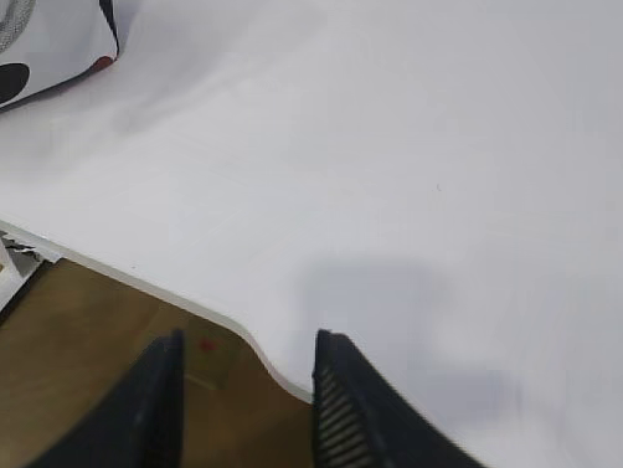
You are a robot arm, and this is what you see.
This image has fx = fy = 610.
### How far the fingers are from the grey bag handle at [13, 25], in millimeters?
393 mm away.

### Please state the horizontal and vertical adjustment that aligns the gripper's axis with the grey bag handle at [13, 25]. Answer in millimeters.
It's 155 mm left and 37 mm up.

